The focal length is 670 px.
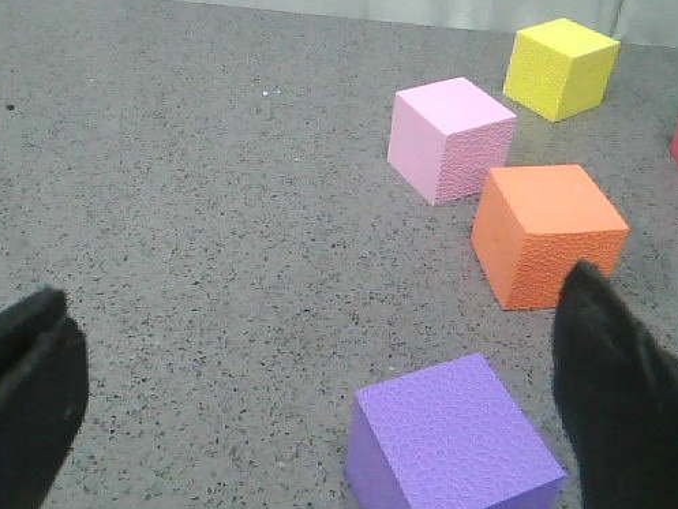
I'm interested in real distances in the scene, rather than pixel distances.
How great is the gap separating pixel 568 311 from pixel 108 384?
29.0cm

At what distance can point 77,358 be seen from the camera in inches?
3.73

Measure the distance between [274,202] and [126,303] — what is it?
0.410ft

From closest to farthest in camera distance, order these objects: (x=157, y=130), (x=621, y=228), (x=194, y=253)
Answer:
(x=621, y=228)
(x=194, y=253)
(x=157, y=130)

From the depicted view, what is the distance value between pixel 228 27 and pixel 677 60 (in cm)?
45.9

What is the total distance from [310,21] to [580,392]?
0.659 m

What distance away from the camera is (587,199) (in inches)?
14.96

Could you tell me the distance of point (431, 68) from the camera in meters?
0.629

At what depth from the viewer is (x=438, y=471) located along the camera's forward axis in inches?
9.94

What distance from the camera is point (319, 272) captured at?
0.410 meters

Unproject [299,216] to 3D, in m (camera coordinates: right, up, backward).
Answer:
(-0.027, 0.026, -0.449)

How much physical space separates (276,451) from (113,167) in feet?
0.843

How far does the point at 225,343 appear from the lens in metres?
0.366

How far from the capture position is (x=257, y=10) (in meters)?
0.708

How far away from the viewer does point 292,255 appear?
0.420 meters

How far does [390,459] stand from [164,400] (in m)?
0.134

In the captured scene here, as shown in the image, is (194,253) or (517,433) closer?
(517,433)

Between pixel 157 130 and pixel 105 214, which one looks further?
pixel 157 130

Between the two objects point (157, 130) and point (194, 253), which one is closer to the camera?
point (194, 253)

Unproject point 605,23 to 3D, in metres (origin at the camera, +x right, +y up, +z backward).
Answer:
(0.279, 0.241, -0.688)

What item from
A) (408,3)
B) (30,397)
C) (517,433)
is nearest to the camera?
(30,397)

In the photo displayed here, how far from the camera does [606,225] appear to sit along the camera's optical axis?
14.31 inches

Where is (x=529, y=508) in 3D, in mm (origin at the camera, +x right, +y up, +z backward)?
(71, -94, -259)
